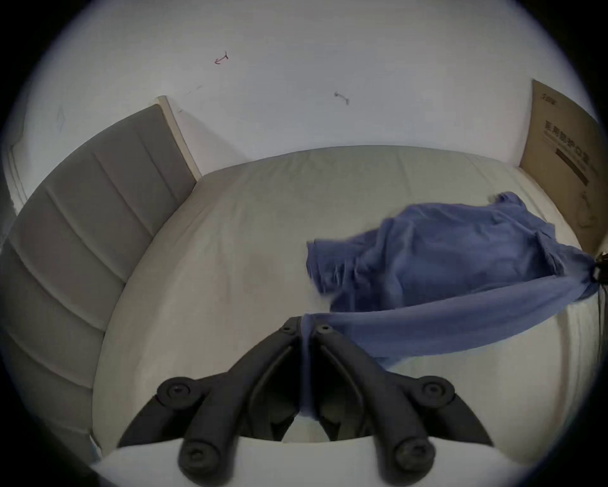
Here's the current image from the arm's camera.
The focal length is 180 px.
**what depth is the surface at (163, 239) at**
38.5 cm

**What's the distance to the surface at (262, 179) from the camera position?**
45.7 cm

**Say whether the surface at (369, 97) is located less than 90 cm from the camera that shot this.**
Yes

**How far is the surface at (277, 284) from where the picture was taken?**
23.9 cm

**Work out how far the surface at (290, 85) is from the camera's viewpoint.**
38.8 cm

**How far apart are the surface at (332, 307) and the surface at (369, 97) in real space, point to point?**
56.1 cm

